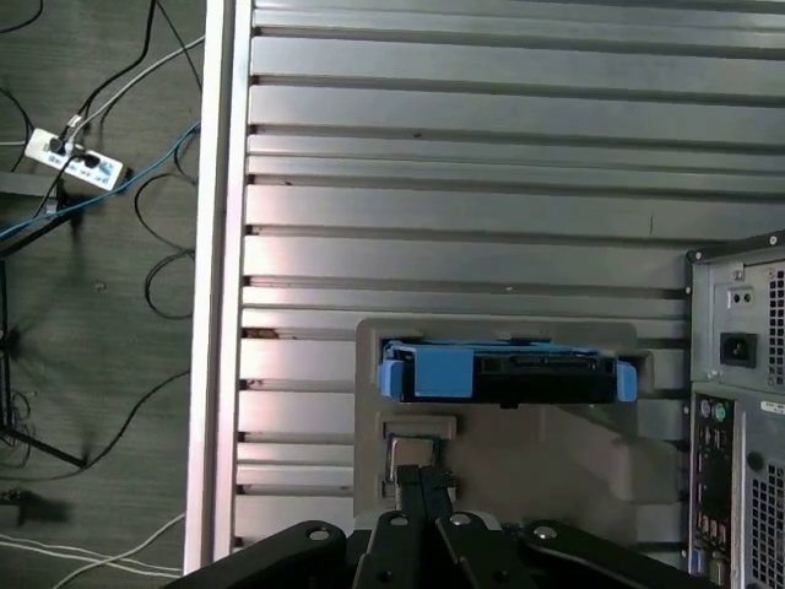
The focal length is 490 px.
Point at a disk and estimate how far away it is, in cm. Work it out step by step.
Position in the image: (509, 374)
Edges: (379, 371), (635, 375)
Size in pixels = sqrt((635 - 379)^2 + (375 - 371)^2) = 256 px
Actual size ≈ 11.3 cm
Distance from the camera = focal length * actual size / size in pixels = 490 * 11.3 / 256 = 21.6 cm
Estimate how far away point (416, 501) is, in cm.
13.6
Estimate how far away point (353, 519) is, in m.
0.369
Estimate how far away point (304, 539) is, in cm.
10.7
